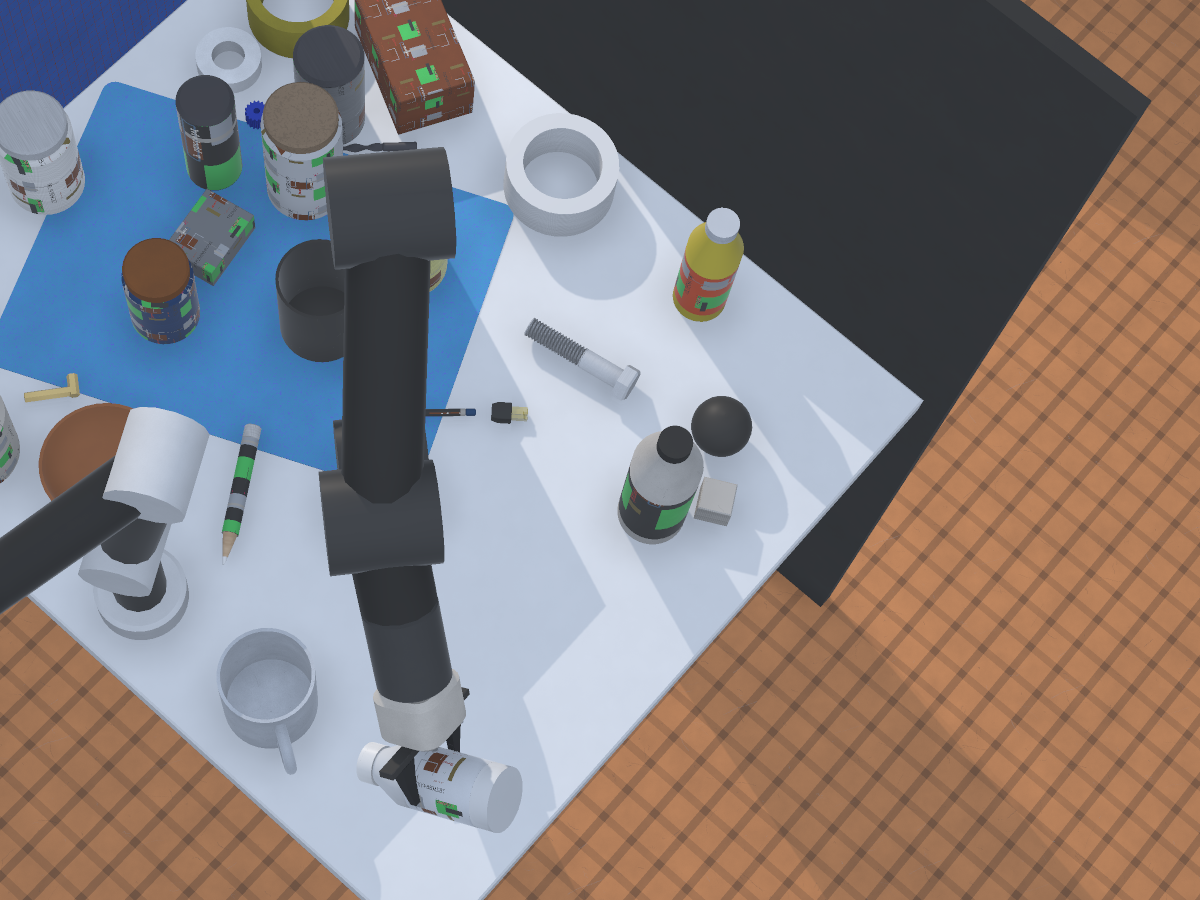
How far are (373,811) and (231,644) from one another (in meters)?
0.20

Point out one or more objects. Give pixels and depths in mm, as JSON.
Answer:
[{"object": "bottle", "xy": [451, 785], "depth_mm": 1576}]

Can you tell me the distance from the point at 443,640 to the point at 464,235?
2.276 feet

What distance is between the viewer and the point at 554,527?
6.720 ft

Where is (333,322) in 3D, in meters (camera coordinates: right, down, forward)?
(-0.240, -0.115, 2.004)

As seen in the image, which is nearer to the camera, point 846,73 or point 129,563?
point 129,563

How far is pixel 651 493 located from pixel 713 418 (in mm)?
141

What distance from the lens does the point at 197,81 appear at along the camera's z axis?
202.4 centimetres

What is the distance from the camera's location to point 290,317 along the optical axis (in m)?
2.01

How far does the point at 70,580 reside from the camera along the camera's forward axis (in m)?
1.99

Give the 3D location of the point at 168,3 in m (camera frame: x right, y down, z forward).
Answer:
(-0.510, -0.528, 2.636)

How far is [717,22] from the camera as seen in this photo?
210.9 cm

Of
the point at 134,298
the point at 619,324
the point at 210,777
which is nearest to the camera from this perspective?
the point at 134,298

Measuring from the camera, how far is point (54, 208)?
2095mm

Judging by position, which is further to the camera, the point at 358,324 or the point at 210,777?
the point at 210,777

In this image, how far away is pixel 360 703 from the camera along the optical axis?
1.97m

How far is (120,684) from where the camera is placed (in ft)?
9.55

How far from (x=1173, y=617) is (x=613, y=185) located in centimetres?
132.6
